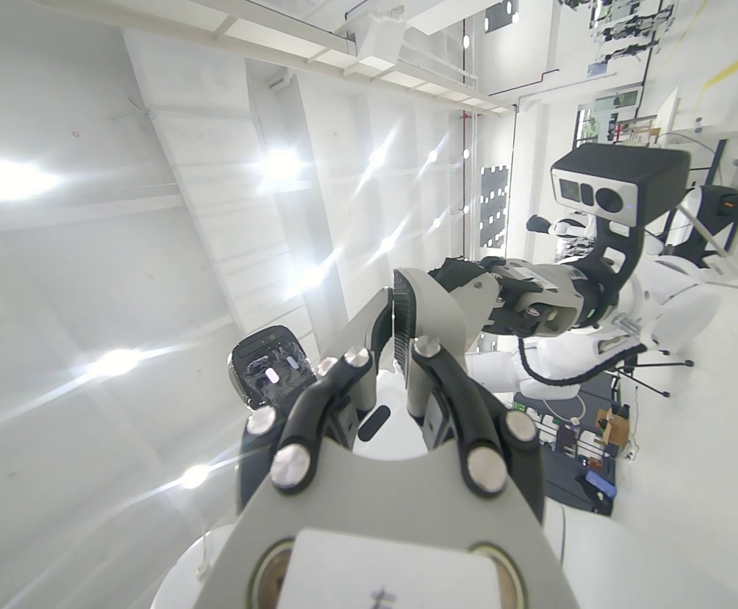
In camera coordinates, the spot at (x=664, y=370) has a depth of 2.73 m.
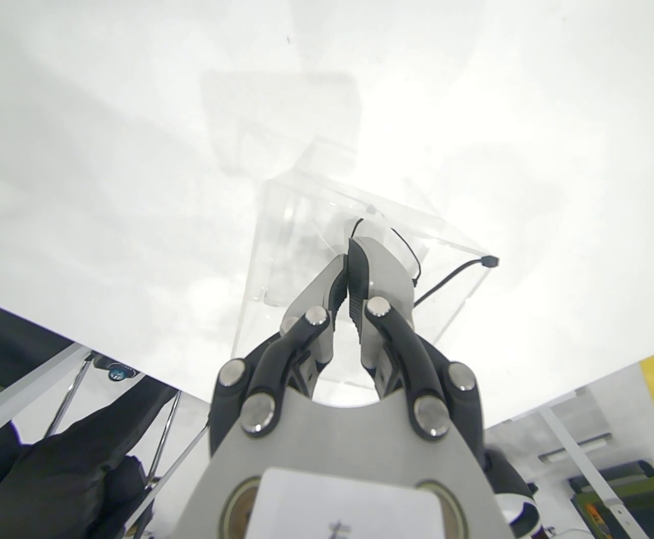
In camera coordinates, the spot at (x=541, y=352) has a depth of 0.18 m.
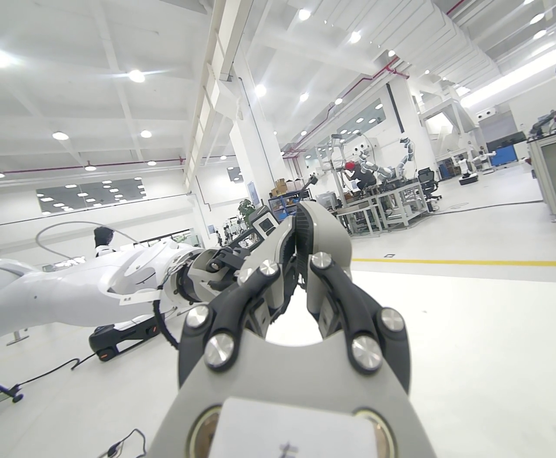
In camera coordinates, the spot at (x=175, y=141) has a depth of 7.08 m.
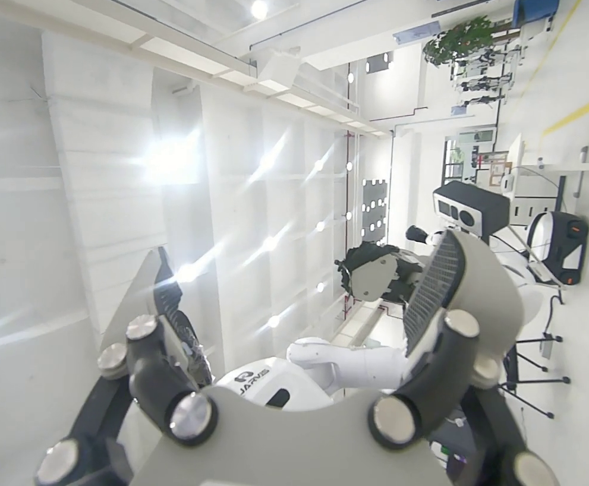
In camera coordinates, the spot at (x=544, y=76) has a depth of 3.65 m.
